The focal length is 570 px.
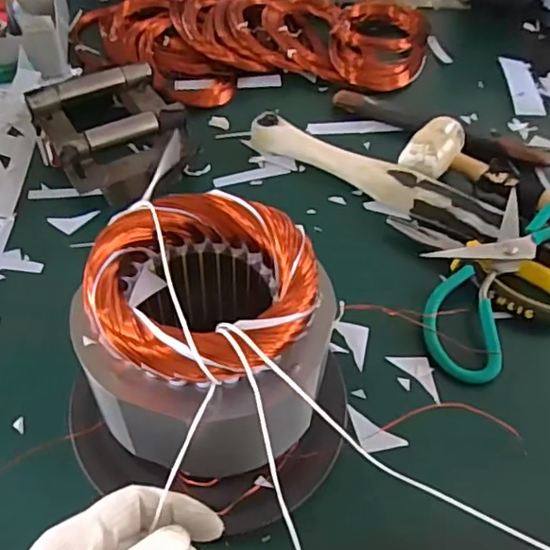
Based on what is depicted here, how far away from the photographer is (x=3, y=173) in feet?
1.920

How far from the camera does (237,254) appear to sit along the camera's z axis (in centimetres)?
36.2

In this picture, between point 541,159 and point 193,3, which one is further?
point 193,3

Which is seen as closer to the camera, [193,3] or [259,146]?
[259,146]

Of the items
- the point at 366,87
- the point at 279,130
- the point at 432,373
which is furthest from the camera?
the point at 366,87

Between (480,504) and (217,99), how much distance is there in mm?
518

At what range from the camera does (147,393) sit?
0.303 m

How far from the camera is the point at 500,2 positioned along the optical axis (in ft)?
2.812

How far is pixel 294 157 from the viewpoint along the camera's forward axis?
61.4 cm

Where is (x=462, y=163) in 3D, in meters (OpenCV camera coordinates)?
(0.178, -0.107, 0.586)

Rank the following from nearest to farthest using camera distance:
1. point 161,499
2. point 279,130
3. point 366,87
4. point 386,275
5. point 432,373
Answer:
point 161,499 < point 432,373 < point 386,275 < point 279,130 < point 366,87

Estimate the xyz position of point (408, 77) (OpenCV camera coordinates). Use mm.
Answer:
(160, -240, 736)

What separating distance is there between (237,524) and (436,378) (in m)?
0.186

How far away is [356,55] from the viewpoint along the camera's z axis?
737mm

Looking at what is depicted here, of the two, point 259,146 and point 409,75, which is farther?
point 409,75

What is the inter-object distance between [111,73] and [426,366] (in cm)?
45.5

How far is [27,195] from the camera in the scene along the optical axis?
568 mm

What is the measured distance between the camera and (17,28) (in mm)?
666

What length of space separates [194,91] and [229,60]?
2.47 inches

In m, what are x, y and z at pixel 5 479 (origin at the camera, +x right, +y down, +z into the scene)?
(-0.188, 0.143, 0.373)

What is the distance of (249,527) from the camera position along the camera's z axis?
360 millimetres

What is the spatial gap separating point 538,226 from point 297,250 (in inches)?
11.06

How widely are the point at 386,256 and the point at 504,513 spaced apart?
0.728 ft
